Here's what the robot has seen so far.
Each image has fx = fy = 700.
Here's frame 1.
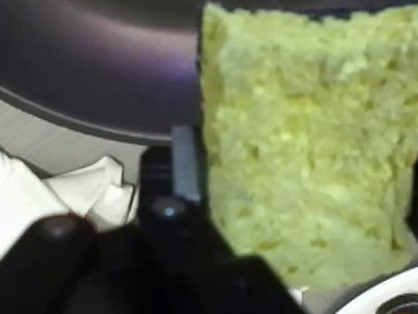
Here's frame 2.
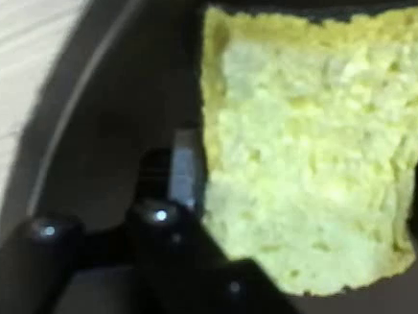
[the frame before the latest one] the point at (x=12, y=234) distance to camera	40.5 centimetres
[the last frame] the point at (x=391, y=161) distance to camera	15.0 centimetres
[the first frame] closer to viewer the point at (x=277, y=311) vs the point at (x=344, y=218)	The point at (x=277, y=311)
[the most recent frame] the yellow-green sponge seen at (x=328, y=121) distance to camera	14.1 centimetres
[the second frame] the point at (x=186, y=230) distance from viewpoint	12.1 centimetres
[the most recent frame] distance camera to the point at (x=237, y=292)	10.0 centimetres
